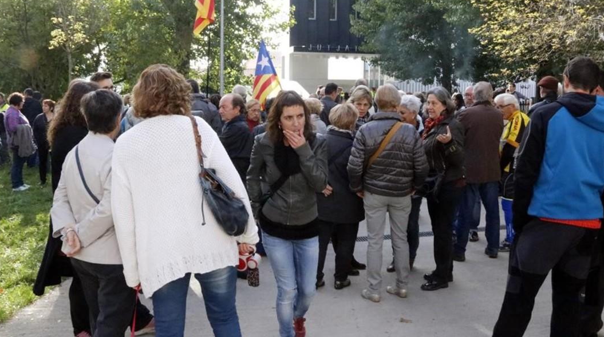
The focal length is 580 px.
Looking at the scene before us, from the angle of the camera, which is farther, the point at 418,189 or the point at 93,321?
the point at 418,189

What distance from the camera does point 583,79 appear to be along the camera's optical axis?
3.61 m

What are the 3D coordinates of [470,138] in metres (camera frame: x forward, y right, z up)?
(6.64, 1.94, 0.35)

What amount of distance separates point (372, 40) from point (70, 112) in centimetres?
2638

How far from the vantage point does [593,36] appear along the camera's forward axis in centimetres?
949

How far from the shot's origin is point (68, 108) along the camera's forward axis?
162 inches

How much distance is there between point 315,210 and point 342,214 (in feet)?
4.43

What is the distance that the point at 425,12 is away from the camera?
2602 centimetres

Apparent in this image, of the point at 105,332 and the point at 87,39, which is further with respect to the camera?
the point at 87,39

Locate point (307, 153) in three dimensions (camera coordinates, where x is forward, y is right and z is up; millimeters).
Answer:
(3861, 38, 103)

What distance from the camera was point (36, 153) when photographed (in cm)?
1523

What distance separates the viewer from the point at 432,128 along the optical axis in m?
5.70

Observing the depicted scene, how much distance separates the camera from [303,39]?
40.3 metres

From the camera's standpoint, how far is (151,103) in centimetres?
294

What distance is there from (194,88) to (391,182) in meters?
3.48

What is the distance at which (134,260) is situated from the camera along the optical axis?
9.68 ft

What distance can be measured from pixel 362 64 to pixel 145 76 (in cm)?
3973

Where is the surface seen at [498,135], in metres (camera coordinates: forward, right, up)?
(6.62, 2.25, 0.37)

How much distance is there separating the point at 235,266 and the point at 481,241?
16.9 feet

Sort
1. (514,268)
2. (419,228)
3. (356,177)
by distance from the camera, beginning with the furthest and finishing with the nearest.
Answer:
(419,228), (356,177), (514,268)

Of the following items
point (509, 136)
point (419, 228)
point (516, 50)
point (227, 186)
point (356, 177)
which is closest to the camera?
point (227, 186)

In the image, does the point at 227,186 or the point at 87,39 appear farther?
the point at 87,39

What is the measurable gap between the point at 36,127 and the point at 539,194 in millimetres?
10693
